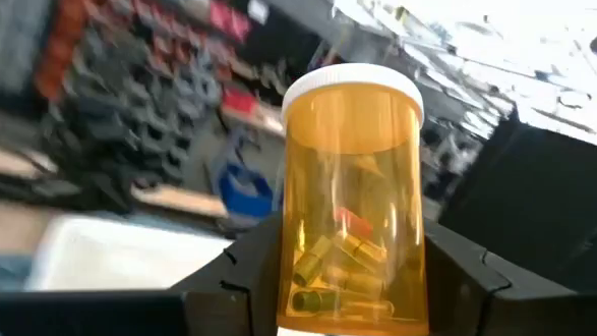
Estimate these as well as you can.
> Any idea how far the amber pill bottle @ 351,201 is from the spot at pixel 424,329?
3.3 centimetres.
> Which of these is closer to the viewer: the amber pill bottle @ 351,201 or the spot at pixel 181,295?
The spot at pixel 181,295.
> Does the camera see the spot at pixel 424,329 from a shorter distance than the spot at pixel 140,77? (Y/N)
Y.
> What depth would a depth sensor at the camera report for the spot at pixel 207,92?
218.7 centimetres.
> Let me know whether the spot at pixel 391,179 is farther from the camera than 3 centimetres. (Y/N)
Y.
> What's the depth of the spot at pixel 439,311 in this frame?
7.3 centimetres.
